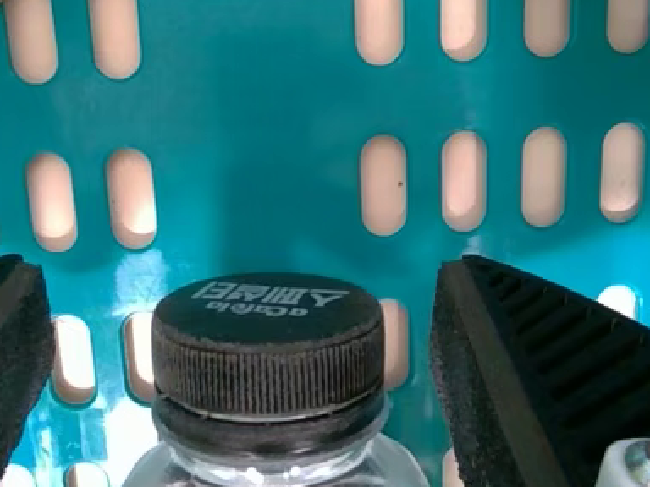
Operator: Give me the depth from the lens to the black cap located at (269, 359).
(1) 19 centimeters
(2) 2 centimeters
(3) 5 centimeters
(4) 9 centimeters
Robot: (4)
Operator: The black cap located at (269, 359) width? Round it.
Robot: 4 centimeters.
